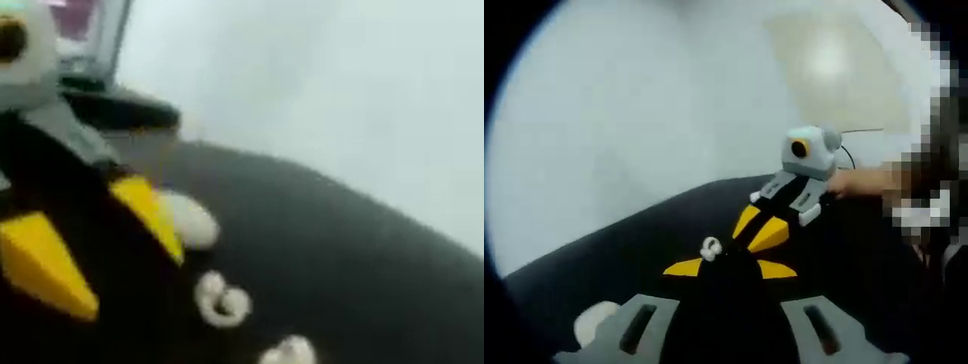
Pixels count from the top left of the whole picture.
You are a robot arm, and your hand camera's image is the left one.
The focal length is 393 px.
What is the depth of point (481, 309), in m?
0.27
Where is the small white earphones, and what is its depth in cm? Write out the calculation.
Location: (222, 298)
Edges: (196, 286), (245, 319)
Apparent size = √((245 − 196)² + (319 − 286)²) = 59 px
Real size ≈ 3.1 cm
Distance from the camera = focal length × real size / apparent size = 393 × 3.1 / 59 = 20.6 cm
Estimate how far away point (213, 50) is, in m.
1.20
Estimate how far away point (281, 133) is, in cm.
90.7
